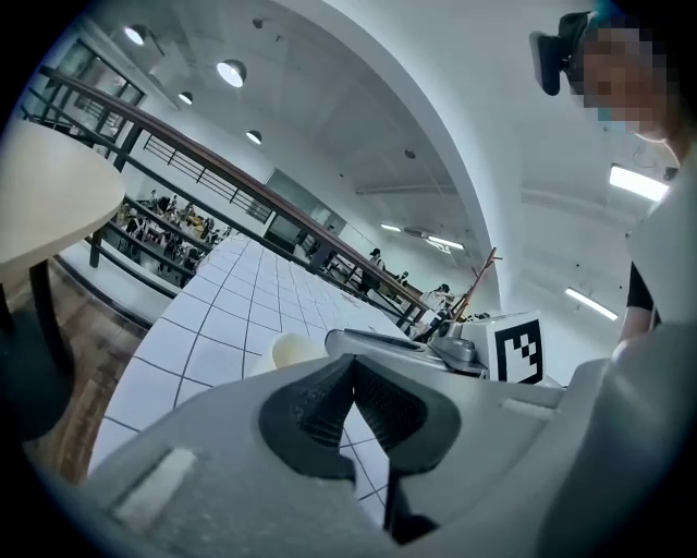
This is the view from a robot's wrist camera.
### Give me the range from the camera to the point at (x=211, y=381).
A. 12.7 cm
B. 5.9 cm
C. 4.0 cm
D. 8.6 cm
A

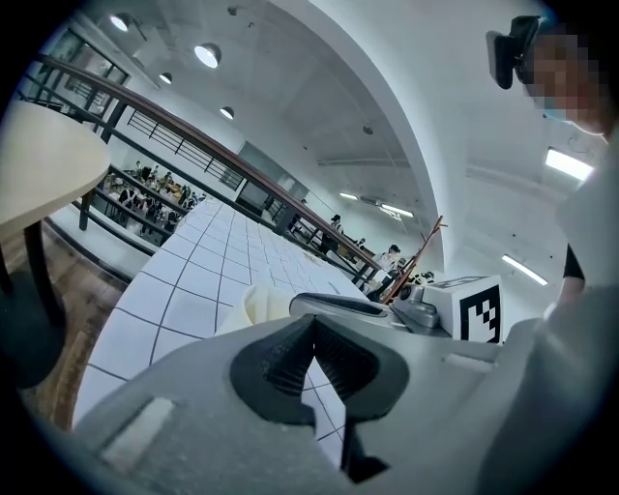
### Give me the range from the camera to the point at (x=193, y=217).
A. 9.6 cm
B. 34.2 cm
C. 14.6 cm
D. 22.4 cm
B

